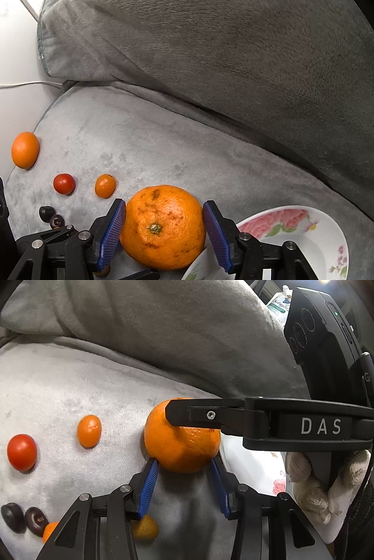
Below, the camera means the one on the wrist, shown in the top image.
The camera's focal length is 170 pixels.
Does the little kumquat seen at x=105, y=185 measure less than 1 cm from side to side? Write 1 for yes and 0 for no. 0
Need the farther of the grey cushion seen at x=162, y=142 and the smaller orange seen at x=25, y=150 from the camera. smaller orange
